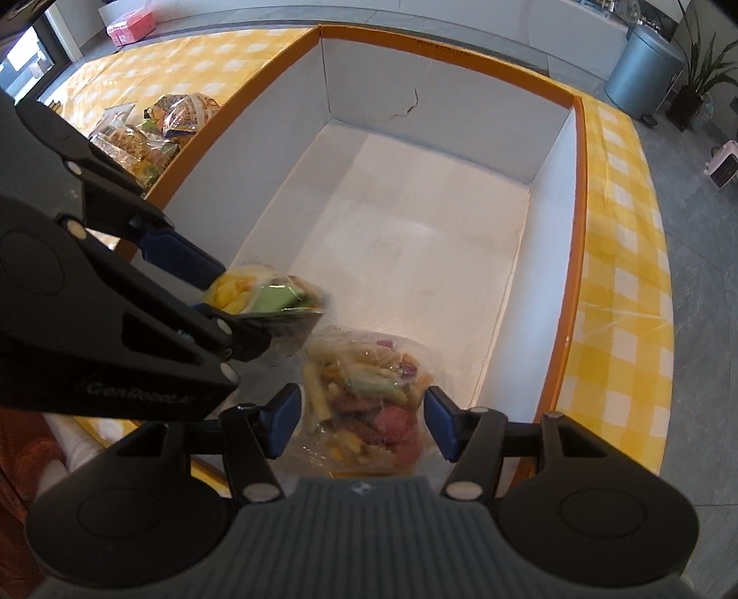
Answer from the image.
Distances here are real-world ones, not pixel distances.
I'm wondering how far the spot at pixel [618, 293] is from the spot at pixel [649, 403]. Tell me briefly.
Somewhere around 10.4 centimeters.

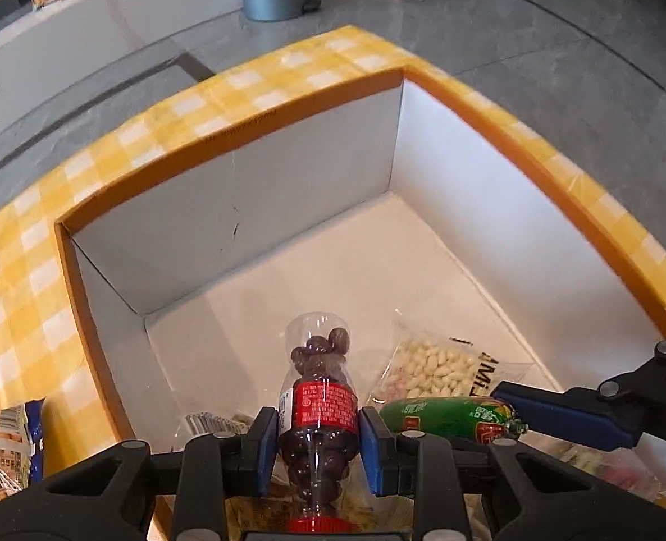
I'm wondering how far the spot at pixel [261, 230] is from the spot at pixel [126, 26]. Tell me briefly.
Somewhere around 136.8 centimeters.

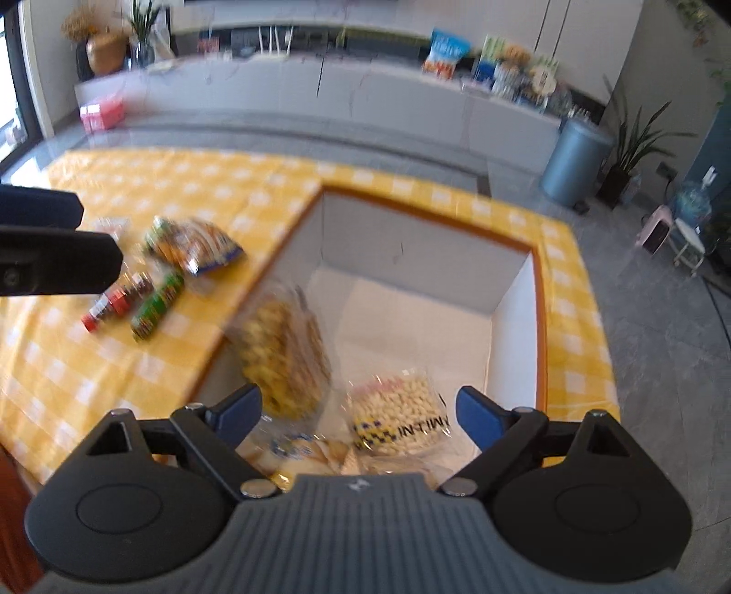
I'm wondering how far the spot at pixel [206, 192] is from the spot at pixel [568, 95]. Tell me briefly.
Somewhere around 174.7 centimeters.

